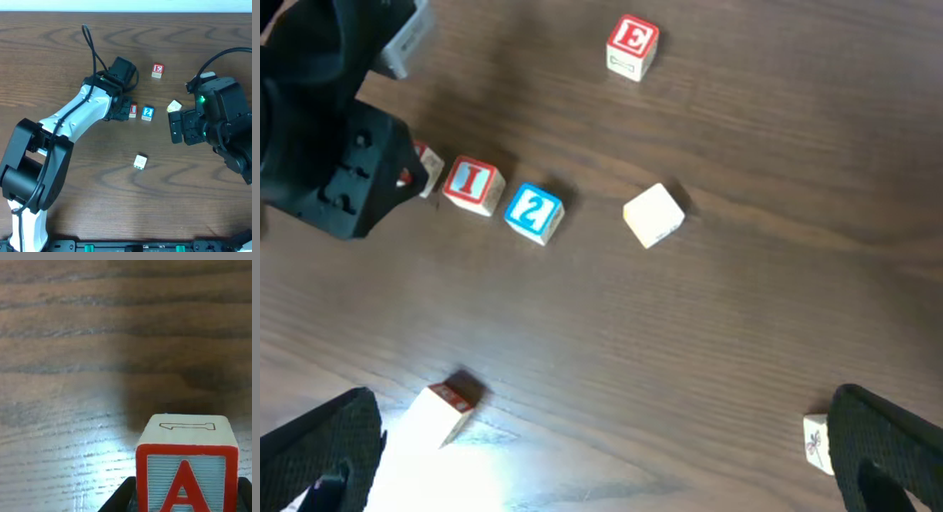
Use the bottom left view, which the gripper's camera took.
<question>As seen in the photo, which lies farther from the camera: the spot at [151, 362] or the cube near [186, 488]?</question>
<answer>spot at [151, 362]</answer>
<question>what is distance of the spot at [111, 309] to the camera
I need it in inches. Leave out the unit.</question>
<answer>4.5</answer>
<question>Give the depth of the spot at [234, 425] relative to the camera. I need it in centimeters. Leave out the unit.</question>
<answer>11.1</answer>
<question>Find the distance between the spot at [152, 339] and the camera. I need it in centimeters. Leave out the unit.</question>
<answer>11.2</answer>
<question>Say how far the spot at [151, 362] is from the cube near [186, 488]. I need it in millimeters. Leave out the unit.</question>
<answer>54</answer>
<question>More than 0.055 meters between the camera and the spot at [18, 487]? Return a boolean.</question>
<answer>True</answer>
